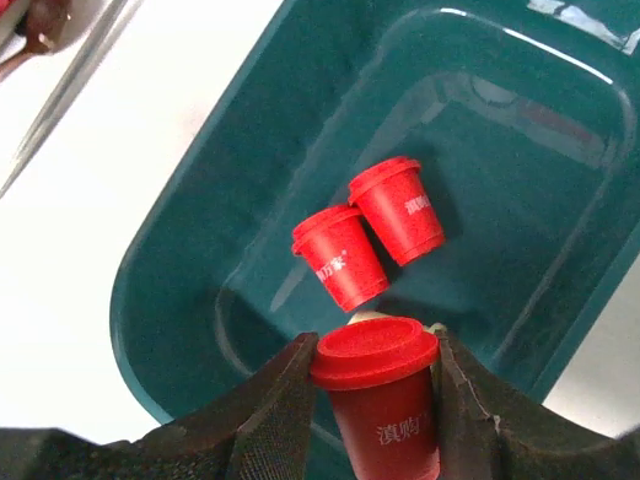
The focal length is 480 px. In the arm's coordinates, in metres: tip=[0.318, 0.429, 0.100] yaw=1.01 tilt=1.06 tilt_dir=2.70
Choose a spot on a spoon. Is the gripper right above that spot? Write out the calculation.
Spoon: pixel (48, 10)
Spot straight below the gripper: (357, 347)
Error right in the image ≈ -0.205 m
Error up in the image ≈ 0.204 m
Image right, in the arm's axes = (cos(yaw), sin(yaw)) = (cos(1.01), sin(1.01)) = (0.532, 0.847)
Image up, in the arm's axes = (-sin(yaw), cos(yaw)) = (-0.847, 0.532)
Move = error right × image right + error up × image up = -0.205 × (0.532, 0.847) + 0.204 × (-0.847, 0.532) = (-0.282, -0.065) m
Target = tip + move = (0.318, 0.429) + (-0.282, -0.065) = (0.036, 0.364) m
Length of the move = √((-0.282)² + (-0.065)²) = 0.289 m
Lined up (within 0.02 m)? 0.289 ≥ 0.02, so no
